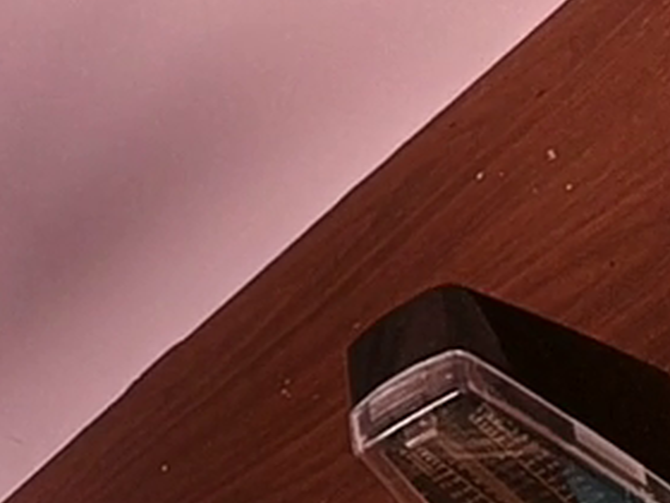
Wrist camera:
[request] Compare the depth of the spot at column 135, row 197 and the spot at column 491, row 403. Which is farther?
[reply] Depth comparison of the spot at column 135, row 197 and the spot at column 491, row 403: the farther is the spot at column 135, row 197.
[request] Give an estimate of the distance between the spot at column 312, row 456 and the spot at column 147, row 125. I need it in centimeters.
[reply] Straight-line distance, the spot at column 312, row 456 to the spot at column 147, row 125: 28.3 centimeters.
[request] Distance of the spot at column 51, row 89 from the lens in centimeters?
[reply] The spot at column 51, row 89 appears at a camera distance of 58.6 centimeters.
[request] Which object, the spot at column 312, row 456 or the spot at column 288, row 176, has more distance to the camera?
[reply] Of the spot at column 312, row 456 and the spot at column 288, row 176, the more distant from the viewpoint is the spot at column 288, row 176.
